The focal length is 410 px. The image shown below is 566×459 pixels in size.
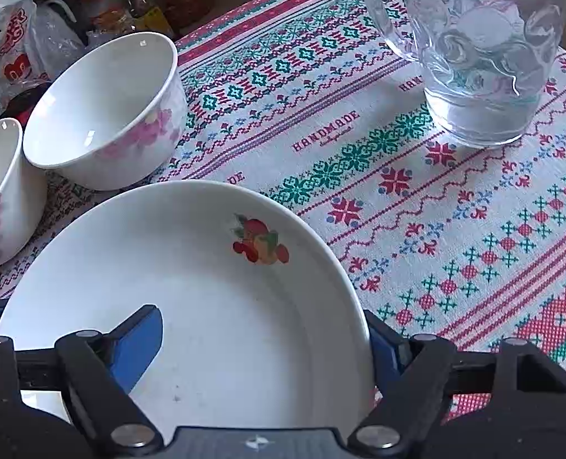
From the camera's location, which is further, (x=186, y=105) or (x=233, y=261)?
(x=186, y=105)

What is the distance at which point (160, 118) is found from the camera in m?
0.20

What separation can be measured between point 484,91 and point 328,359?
129 mm

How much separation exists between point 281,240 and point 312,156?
80 millimetres

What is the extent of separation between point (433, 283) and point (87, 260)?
151 millimetres

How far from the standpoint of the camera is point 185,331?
0.16 m

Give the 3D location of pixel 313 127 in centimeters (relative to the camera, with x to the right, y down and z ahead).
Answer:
(1.7, -5.6, 22.4)

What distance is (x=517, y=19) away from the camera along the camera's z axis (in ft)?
0.39

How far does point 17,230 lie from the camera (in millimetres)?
223

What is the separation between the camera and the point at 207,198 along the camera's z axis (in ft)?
0.53

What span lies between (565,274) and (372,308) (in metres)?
0.09

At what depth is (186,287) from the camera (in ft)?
0.55

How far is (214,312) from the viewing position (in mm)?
160

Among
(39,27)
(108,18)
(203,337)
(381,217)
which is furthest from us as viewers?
(108,18)

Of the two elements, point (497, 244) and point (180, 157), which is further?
point (180, 157)

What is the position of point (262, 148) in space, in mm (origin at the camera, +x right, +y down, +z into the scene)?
(-11, -45, 227)

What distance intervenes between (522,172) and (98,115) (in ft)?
0.87

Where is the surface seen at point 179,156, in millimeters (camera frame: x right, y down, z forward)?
(-63, -44, 245)

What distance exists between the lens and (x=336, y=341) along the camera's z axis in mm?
127

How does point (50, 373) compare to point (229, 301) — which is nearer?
point (50, 373)

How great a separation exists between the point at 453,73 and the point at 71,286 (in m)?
0.19

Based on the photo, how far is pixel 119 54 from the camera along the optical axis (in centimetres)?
24.4

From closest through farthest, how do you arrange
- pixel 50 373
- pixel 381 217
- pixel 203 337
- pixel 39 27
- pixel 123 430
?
pixel 123 430 < pixel 50 373 < pixel 203 337 < pixel 381 217 < pixel 39 27
